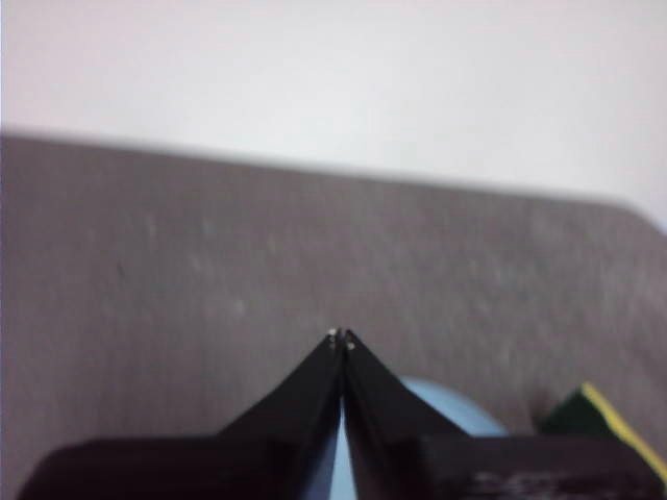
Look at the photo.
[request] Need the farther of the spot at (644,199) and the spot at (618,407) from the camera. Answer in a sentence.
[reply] Of the pair the spot at (644,199) and the spot at (618,407), the one farther out is the spot at (644,199).
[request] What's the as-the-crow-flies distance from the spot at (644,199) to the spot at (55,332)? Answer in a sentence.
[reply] From the spot at (644,199) to the spot at (55,332) it is 1192 millimetres.
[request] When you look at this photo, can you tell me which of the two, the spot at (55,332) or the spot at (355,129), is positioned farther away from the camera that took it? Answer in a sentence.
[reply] Depth comparison of the spot at (55,332) and the spot at (355,129): the farther is the spot at (355,129).
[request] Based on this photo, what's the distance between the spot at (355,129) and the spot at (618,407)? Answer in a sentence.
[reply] The direct distance between the spot at (355,129) and the spot at (618,407) works out to 535 millimetres.
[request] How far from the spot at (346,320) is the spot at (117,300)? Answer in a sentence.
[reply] As the crow flies, the spot at (117,300) to the spot at (346,320) is 236 millimetres.
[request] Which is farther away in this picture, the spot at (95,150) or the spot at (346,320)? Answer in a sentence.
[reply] As for the spot at (95,150) and the spot at (346,320), the farther away is the spot at (95,150).
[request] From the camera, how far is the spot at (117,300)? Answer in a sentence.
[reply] Along the camera's viewing axis, the spot at (117,300) is 461 millimetres out.
